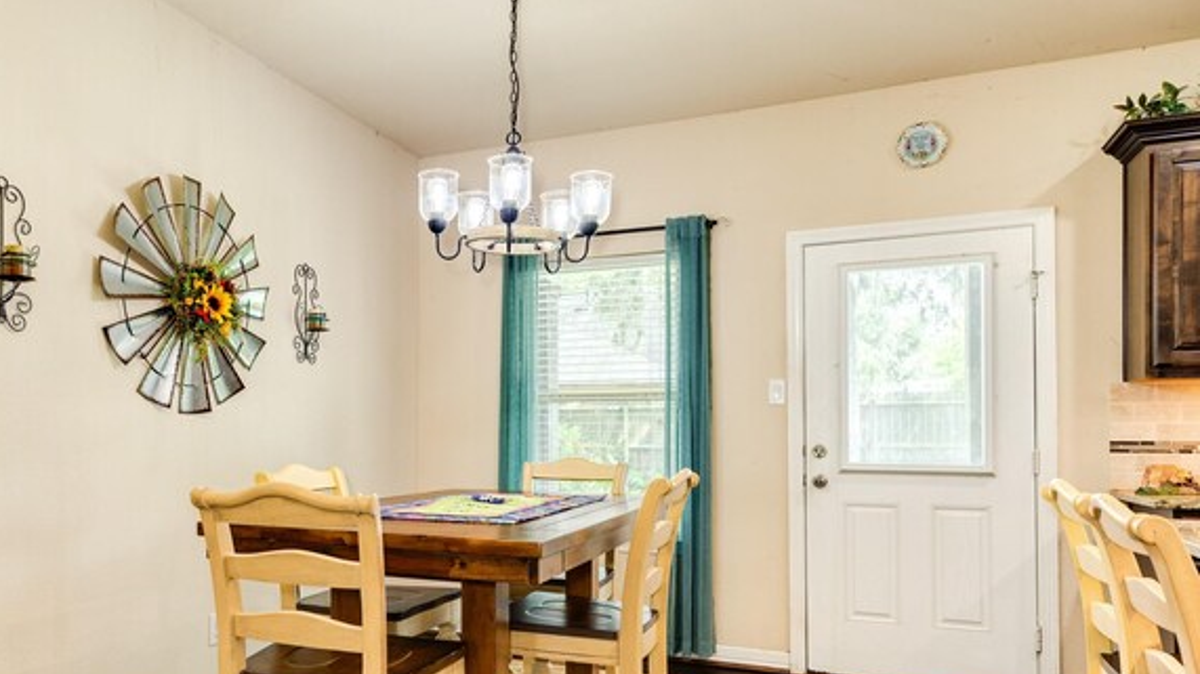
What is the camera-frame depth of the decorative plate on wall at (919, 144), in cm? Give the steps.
Edges: (896, 144), (948, 144)
Physical size parallel to the image plane ≈ 23.0 cm
Apparent size = 948 - 896 = 52 px
Focal length ≈ 800 px
Depth = focal length · physical size / apparent size = 800 · 23.0 / 52 = 353.8 cm
